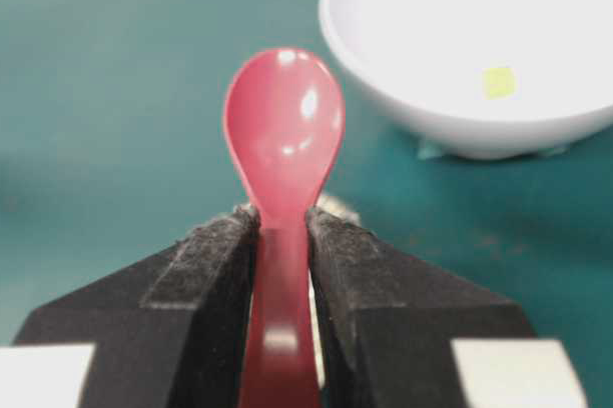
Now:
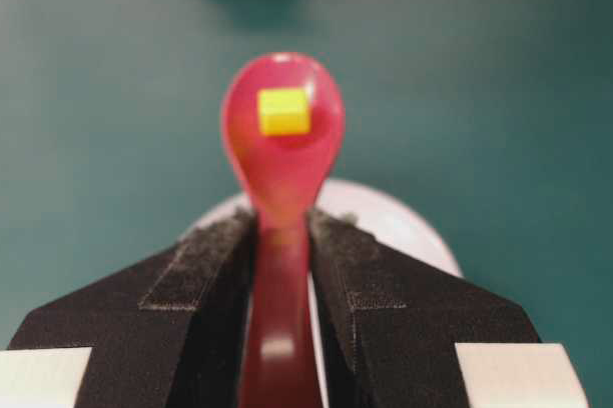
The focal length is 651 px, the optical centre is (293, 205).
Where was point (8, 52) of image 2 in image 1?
out of view
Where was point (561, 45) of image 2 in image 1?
out of view
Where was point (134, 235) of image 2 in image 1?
[282, 8]
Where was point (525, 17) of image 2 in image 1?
out of view
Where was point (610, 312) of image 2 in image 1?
out of view
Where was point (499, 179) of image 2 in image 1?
out of view
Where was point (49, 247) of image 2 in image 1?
[192, 19]
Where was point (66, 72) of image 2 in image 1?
out of view
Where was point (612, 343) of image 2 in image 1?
out of view
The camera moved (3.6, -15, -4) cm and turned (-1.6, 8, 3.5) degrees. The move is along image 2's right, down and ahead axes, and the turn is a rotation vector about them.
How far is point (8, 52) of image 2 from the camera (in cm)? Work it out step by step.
Match in image 1: out of view, so can't triangulate
Depth by eye ≈ 55.1 cm
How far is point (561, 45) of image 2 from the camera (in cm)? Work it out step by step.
Match in image 1: out of view, so can't triangulate
Depth by eye ≈ 51.1 cm
